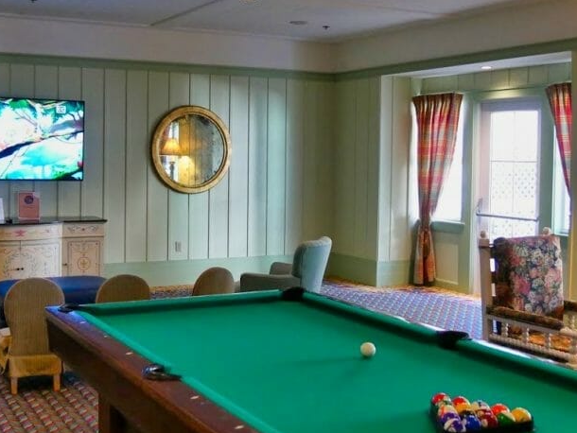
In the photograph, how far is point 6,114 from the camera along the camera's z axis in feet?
24.3

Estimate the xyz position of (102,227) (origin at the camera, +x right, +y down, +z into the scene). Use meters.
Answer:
(-1.86, 0.11, 7.71)

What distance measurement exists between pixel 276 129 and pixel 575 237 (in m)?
3.66

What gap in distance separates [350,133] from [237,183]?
1483 mm

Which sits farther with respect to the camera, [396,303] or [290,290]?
[396,303]

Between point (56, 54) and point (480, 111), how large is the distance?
452 cm

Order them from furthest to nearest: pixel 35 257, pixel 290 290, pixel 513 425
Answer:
pixel 35 257 → pixel 290 290 → pixel 513 425

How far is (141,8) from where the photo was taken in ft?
23.4

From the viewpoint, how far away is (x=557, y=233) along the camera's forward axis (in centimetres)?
775

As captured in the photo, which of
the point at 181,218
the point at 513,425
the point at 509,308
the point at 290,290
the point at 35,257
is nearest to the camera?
the point at 513,425

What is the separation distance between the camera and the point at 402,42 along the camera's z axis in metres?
8.41

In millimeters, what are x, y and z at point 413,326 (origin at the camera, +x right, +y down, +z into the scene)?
(488, 431, 3162)

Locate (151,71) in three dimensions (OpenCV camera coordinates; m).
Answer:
(-1.47, -1.57, 8.30)

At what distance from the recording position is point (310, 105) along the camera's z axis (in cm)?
932

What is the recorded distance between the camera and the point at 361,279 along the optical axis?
29.9ft

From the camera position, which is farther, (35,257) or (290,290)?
(35,257)

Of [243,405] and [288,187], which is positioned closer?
[243,405]

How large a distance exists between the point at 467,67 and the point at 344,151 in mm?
2020

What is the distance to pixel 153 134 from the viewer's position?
8315mm

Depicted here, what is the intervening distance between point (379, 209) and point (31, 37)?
13.6 feet

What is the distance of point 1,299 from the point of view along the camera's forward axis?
18.4ft

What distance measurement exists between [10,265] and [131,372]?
5111 millimetres

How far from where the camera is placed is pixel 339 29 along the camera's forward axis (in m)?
8.41
